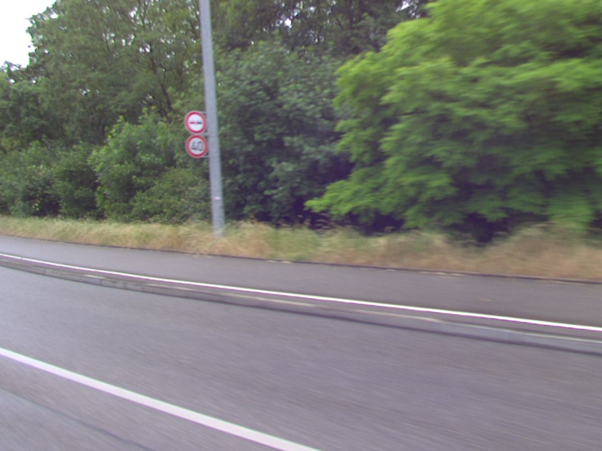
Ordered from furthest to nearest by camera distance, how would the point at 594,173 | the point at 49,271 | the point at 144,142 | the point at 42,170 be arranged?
1. the point at 42,170
2. the point at 144,142
3. the point at 49,271
4. the point at 594,173

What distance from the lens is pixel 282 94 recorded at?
16446 mm

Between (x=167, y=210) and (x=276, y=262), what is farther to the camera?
(x=167, y=210)

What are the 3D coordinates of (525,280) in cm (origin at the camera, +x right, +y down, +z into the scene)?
(356, 85, 879)

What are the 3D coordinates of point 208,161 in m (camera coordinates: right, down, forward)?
(-2.85, -1.96, 18.30)

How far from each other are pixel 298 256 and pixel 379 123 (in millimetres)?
4613

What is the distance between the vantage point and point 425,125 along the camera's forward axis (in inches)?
425

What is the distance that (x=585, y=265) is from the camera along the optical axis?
866cm

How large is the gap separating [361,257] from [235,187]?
6.94 meters

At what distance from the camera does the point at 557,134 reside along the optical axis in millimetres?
9953

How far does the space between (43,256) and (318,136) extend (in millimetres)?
8742

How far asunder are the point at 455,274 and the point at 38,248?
16.3 m

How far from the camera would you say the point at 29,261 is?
1650cm

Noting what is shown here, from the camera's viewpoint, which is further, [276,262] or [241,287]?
[276,262]

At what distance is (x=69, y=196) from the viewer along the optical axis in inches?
1154

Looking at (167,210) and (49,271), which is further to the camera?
(167,210)

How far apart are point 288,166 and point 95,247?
302 inches

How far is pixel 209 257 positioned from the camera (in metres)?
14.6

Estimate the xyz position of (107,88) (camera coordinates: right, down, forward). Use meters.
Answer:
(-10.46, -7.30, 32.12)

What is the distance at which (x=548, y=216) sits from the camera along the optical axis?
11.3 meters

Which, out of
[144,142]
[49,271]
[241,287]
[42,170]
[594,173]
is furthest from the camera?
[42,170]

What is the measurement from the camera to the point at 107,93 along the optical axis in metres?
31.4

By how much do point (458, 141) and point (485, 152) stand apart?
171 centimetres
